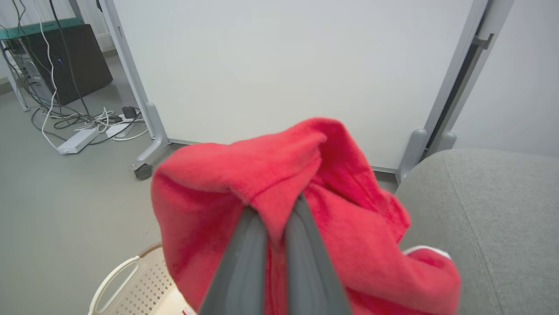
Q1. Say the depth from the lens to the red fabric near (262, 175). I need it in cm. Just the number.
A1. 7.9

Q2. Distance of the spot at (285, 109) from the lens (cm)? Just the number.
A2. 69.2

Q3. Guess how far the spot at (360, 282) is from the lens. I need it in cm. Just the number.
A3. 8.6

